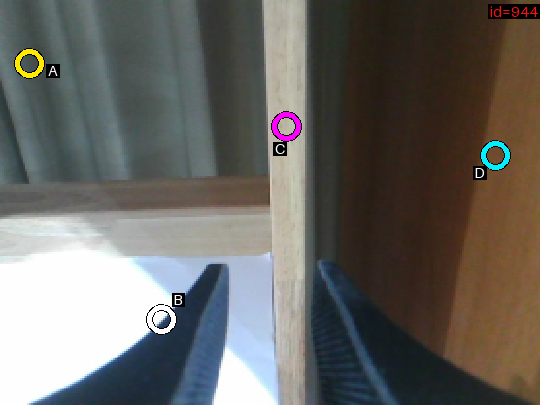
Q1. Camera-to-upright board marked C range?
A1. Approx. 0.142 m.

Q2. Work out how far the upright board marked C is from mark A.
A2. Approx. 0.560 m.

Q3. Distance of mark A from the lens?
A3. Approx. 0.569 m.

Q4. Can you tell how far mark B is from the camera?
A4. Approx. 0.288 m.

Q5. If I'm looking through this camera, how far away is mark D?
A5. Approx. 0.324 m.

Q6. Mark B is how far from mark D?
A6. Approx. 0.276 m.

